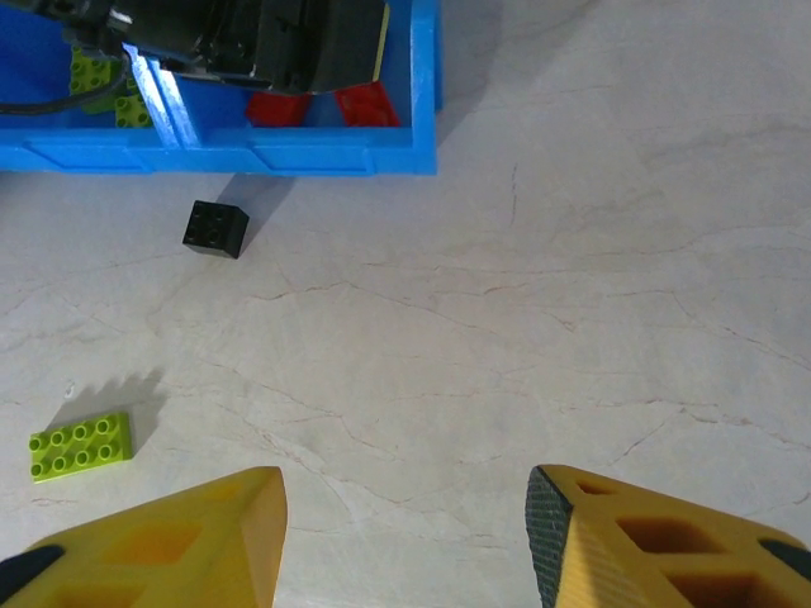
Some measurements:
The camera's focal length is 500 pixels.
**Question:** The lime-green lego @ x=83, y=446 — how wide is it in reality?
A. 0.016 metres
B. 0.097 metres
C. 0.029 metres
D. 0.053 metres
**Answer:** C

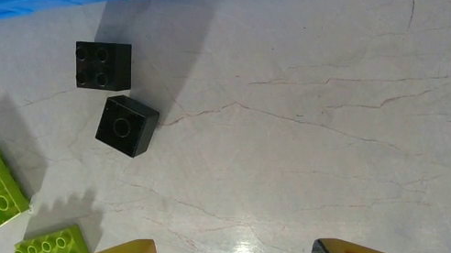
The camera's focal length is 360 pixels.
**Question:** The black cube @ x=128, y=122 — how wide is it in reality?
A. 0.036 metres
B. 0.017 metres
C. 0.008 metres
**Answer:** A

